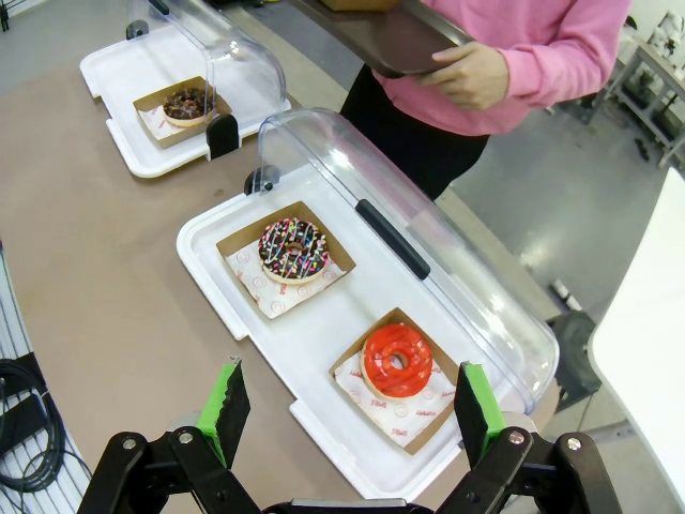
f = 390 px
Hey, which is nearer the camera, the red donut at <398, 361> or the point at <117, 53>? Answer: The red donut at <398, 361>
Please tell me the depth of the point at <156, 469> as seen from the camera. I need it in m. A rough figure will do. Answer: Around 0.09 meters
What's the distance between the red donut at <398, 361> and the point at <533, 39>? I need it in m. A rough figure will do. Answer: Around 0.55 meters
